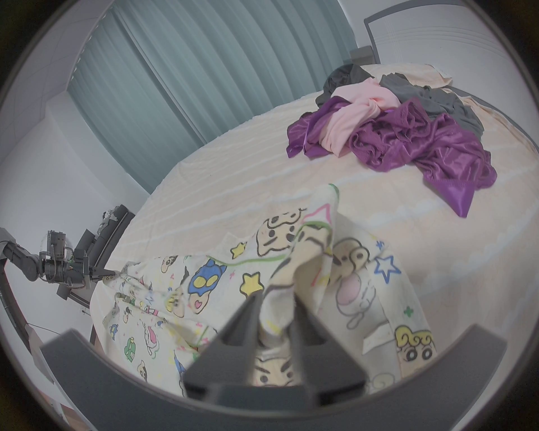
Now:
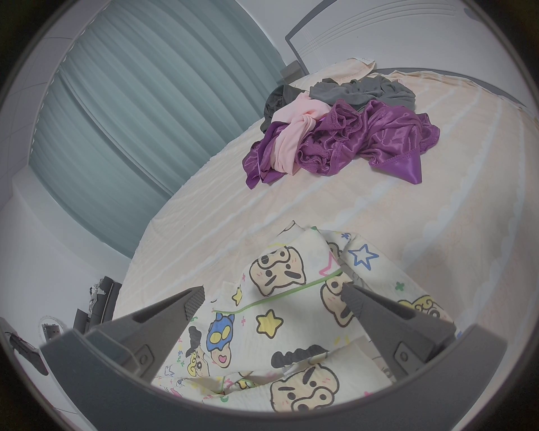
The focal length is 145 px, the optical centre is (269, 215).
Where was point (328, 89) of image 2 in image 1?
[400, 84]
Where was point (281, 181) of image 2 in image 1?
[324, 160]
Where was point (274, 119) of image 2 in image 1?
[335, 93]
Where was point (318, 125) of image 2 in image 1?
[382, 115]
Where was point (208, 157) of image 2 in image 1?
[251, 116]
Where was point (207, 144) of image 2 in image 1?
[254, 104]
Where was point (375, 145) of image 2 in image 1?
[436, 159]
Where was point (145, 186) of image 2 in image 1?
[181, 129]
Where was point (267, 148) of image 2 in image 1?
[320, 120]
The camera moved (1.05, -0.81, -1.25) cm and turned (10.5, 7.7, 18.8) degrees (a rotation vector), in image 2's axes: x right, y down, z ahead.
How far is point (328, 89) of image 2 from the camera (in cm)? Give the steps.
In image 1: (400, 84)
Lens distortion: too large to triangulate
Estimated depth: about 26.6 cm
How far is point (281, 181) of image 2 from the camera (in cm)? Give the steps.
In image 1: (324, 160)
Lens distortion: small
Corrected for the turn = (324, 160) rotated by (-10.5, -7.7, -18.8) degrees = (286, 179)
Parallax in x = 286 - 281 = 5 px, too small to triangulate
Estimated depth: about 27.4 cm
